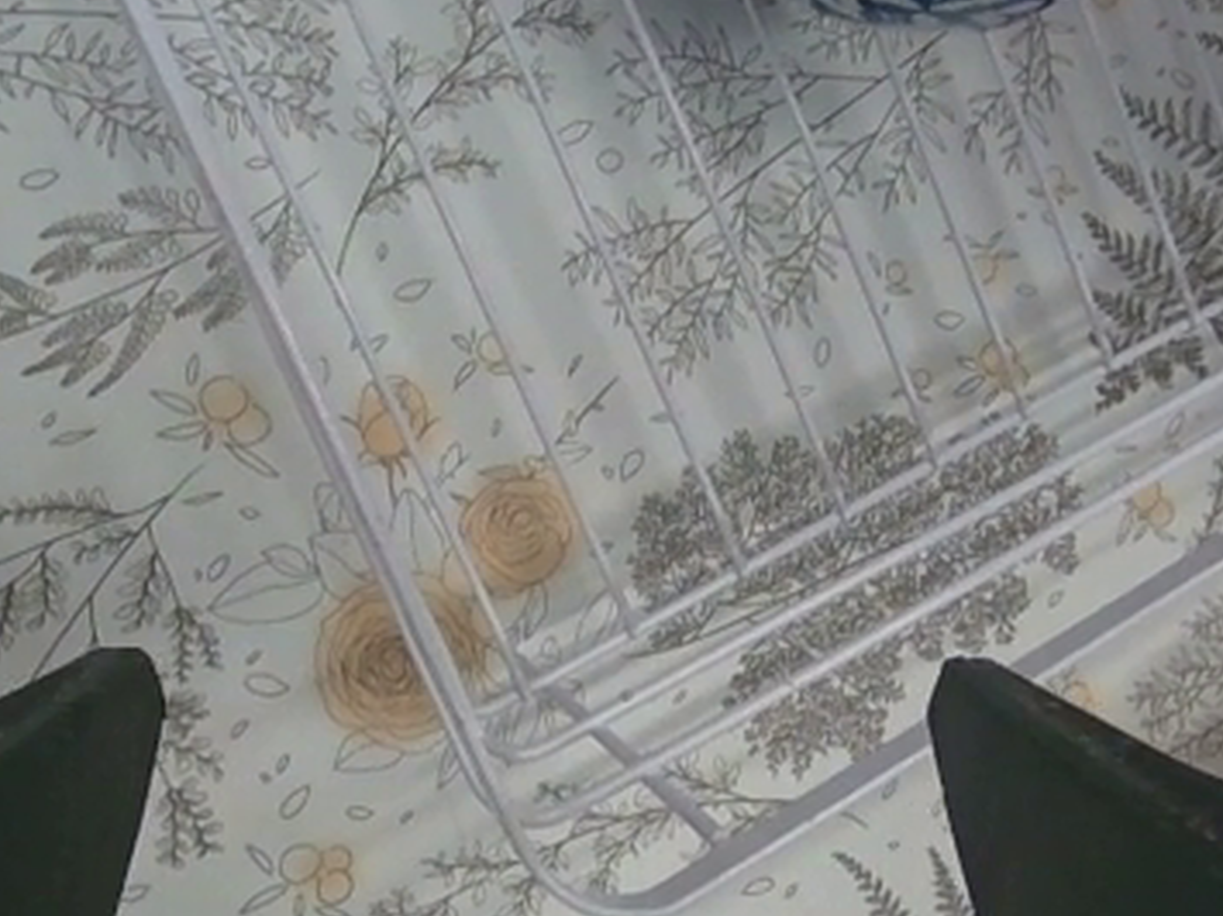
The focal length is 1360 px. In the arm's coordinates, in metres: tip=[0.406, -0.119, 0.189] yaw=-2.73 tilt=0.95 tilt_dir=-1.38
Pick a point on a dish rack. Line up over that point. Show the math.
Dish rack: at (876, 432)
Going straight down, the gripper lands at: (331, 623)
Error right in the picture ~ 0.140 m
Error up in the picture ~ 0.049 m
Picture right, in the arm's axes = (cos(yaw), sin(yaw)) = (cos(-2.73), sin(-2.73)) = (-0.916, -0.400)
Picture up, in the arm's axes = (-sin(yaw), cos(yaw)) = (0.400, -0.916)
Move = error right * picture right + error up * picture up = 0.140 * (-0.916, -0.400) + 0.049 * (0.400, -0.916) = (-0.109, -0.101) m
New position = tip + move = (0.406, -0.119) + (-0.109, -0.101) = (0.297, -0.220) m
Length of the move = sqrt((-0.109)**2 + (-0.101)**2) = 0.149 m
Already lined up (within 0.02 m)? 0.149 >= 0.02, so no
